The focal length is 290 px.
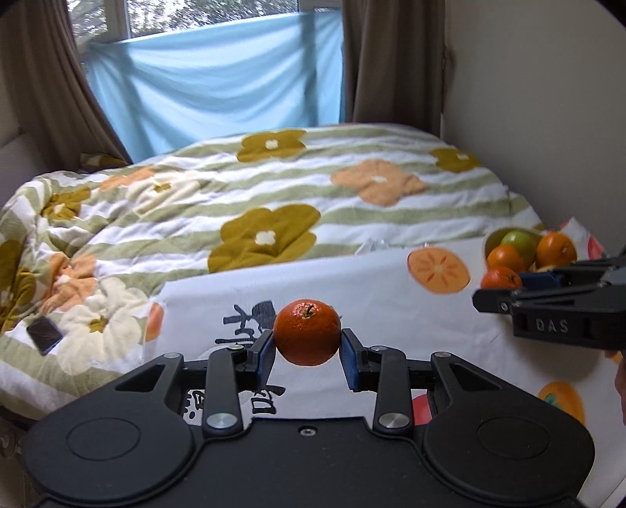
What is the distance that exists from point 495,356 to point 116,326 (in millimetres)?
669

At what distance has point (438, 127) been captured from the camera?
131.9 centimetres

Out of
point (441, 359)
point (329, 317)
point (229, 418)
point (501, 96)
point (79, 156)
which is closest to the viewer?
point (229, 418)

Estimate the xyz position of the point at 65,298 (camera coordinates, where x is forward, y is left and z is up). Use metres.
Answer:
(0.580, 0.649, -0.073)

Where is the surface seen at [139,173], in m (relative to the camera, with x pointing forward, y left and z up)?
(0.944, 0.647, 0.377)

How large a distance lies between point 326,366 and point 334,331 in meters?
0.14

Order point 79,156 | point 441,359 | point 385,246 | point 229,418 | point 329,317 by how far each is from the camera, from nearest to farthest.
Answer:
point 229,418 < point 441,359 < point 329,317 < point 385,246 < point 79,156

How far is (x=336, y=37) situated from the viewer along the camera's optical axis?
113.4 cm

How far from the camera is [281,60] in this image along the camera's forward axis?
1.19 metres

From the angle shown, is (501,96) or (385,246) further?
(501,96)

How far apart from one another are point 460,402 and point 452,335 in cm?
24.3

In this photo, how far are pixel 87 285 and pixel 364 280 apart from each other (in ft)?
2.36

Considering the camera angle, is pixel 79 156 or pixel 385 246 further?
pixel 79 156

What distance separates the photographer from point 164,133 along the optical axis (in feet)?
4.23

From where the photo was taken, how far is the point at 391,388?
0.08m

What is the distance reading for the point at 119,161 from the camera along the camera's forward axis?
1.22 metres

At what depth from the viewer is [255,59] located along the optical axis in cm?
115.4

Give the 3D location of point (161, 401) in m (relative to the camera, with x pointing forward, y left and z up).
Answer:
(0.065, 0.039, -0.035)

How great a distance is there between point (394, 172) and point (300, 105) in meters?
0.80

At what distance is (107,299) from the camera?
0.59 meters

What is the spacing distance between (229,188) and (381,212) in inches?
18.99

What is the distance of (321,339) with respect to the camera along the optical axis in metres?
0.14

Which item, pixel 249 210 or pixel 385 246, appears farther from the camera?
pixel 249 210
